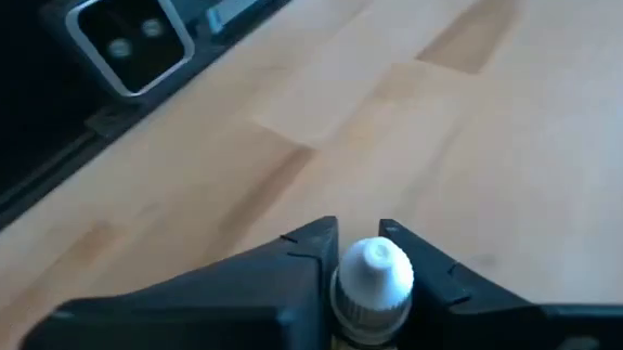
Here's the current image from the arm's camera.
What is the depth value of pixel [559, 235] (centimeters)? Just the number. 10.7
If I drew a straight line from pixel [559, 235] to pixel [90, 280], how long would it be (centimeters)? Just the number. 16.3
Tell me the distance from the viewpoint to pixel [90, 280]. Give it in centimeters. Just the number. 13.4
